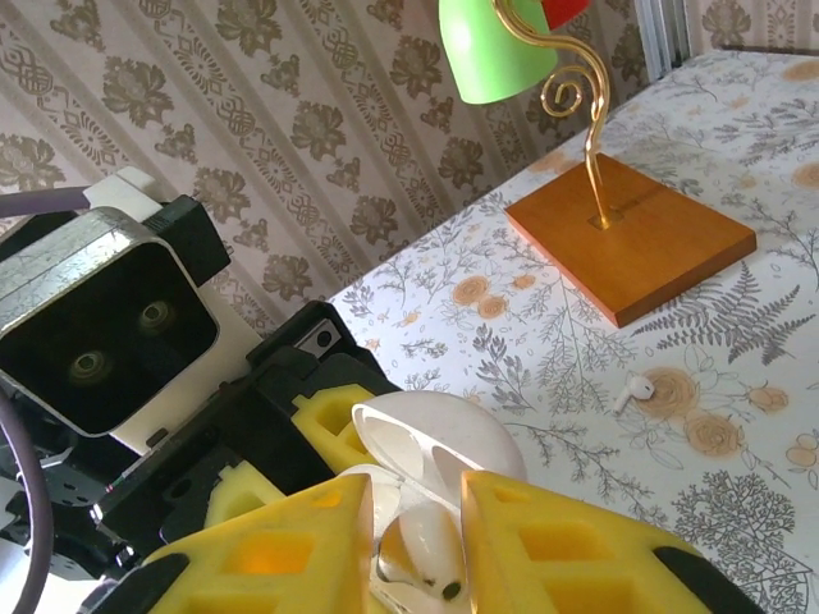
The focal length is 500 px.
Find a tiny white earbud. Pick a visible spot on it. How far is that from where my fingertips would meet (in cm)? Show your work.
Where the fingertips would meet: pixel (419, 496), depth ≈ 9.3 cm
Tiny white earbud: pixel (641, 389), depth ≈ 33.2 cm
Ahead = object depth − fingertip depth = 33.2 − 9.3 = 23.9 cm
Right of the fingertips ≈ 15.1 cm
Down from the fingertips ≈ 2.0 cm
Distance = √(ahead² + right² + down²) = √(23.9² + 15.1² + 2.0²) = 28.3 cm
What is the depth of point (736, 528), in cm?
25.9
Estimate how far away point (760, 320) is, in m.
0.334
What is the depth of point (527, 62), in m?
0.379
